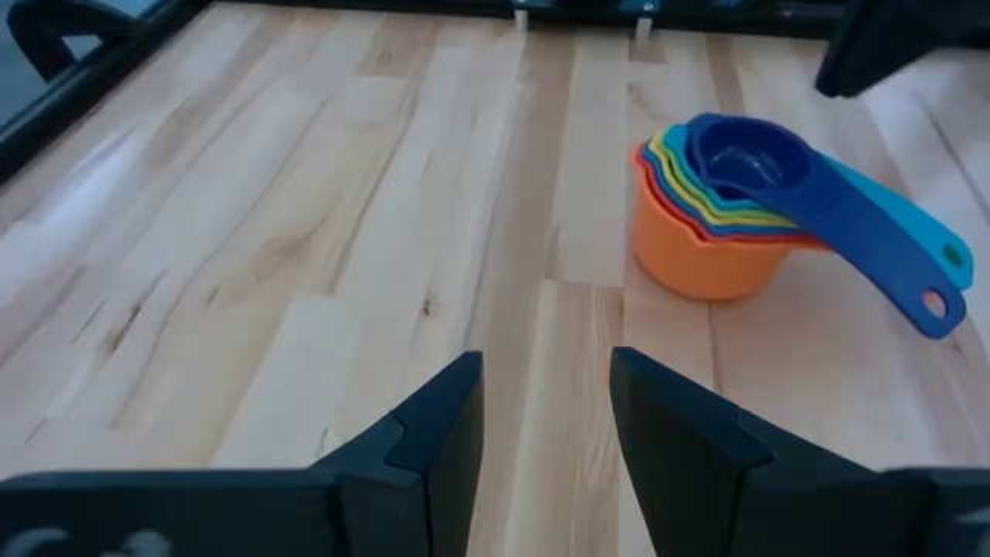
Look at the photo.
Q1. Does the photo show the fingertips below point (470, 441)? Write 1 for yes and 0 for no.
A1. 0

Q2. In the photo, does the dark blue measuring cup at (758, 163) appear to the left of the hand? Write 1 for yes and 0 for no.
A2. 0

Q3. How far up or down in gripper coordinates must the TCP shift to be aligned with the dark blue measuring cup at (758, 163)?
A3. up: 2.7 cm

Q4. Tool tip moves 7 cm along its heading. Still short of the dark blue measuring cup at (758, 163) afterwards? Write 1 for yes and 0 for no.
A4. 1

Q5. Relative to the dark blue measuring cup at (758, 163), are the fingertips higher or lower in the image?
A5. lower

